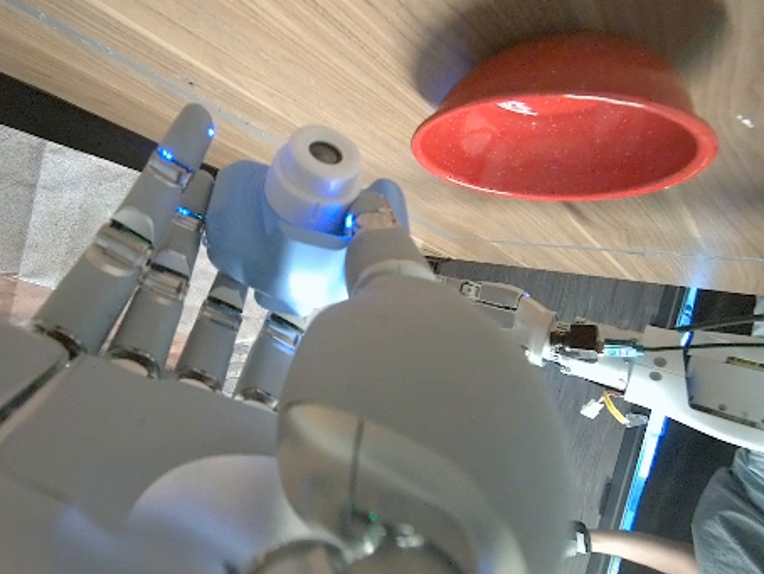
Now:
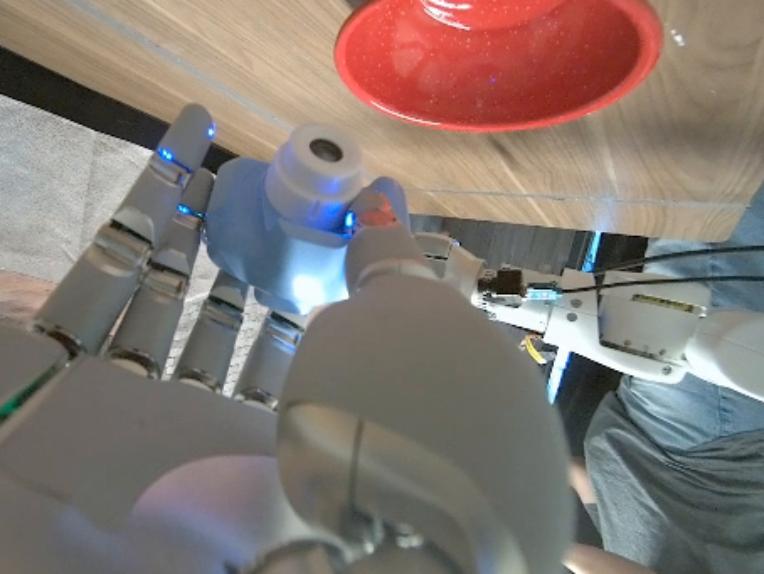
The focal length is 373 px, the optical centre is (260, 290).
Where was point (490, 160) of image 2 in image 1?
[559, 217]
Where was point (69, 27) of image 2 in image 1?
[175, 110]
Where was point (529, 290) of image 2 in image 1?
[606, 346]
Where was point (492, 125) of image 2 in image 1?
[559, 195]
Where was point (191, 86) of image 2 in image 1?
[269, 152]
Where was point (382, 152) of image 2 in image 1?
[445, 206]
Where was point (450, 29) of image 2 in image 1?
[515, 114]
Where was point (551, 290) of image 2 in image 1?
[630, 347]
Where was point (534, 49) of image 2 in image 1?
[598, 132]
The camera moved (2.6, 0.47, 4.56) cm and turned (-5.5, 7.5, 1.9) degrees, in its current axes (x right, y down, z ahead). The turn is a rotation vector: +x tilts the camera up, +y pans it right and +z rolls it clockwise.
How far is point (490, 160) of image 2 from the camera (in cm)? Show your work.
Match in image 1: (559, 217)
Lens distortion: small, but non-square pixels can throw off triangulation
Estimated depth ≈ 48.1 cm
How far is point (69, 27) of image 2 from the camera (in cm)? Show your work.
Match in image 1: (175, 110)
Lens distortion: small, but non-square pixels can throw off triangulation
Estimated depth ≈ 41.4 cm
